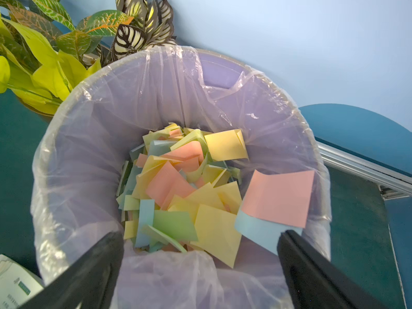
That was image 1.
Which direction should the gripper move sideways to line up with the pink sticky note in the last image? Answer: right
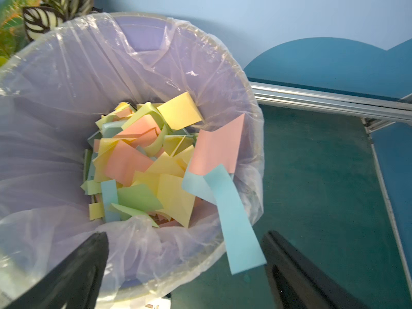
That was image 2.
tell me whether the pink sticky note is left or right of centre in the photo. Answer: left
